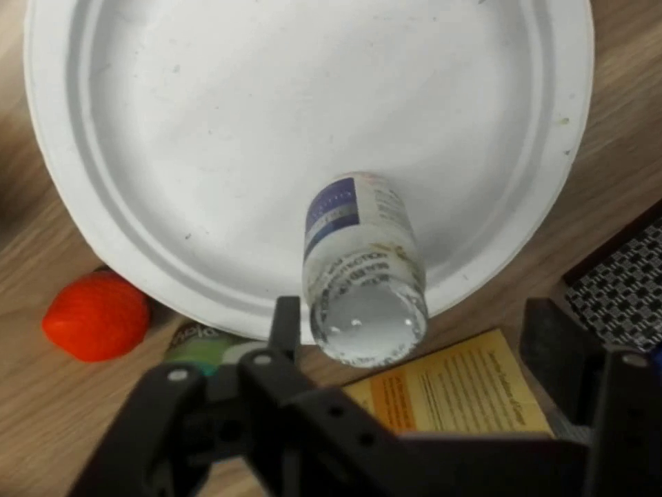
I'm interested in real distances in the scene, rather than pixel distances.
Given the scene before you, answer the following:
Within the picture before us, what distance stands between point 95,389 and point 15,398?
1.92 inches

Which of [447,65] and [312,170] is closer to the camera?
[447,65]

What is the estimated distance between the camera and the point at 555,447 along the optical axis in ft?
0.31

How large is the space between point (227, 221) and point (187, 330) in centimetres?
5.9

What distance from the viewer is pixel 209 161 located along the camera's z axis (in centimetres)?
22.4

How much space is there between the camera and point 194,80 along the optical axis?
8.13 inches

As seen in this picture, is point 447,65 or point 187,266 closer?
point 447,65

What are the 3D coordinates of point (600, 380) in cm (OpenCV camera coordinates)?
(5.8, 2.8, 10.9)

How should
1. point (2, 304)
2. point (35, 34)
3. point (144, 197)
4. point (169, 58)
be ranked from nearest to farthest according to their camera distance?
point (35, 34)
point (169, 58)
point (144, 197)
point (2, 304)

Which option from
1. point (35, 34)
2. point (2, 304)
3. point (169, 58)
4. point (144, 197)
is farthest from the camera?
point (2, 304)

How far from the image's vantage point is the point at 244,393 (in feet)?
0.37

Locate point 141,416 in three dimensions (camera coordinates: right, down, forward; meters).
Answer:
(-0.037, 0.033, 0.097)

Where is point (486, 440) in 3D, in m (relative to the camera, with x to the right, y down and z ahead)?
(0.029, 0.036, 0.097)

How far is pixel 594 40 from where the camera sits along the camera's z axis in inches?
7.45

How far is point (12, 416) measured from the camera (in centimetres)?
30.1

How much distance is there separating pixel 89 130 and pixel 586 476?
19.9 cm

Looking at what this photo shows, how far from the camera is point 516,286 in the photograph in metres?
0.26

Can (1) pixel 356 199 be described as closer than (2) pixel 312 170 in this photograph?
Yes

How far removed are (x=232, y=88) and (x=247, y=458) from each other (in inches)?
5.83

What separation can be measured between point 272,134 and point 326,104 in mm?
27

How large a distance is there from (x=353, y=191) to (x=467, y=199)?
0.06 metres

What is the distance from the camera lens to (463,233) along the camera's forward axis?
235 millimetres

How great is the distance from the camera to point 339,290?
163 mm
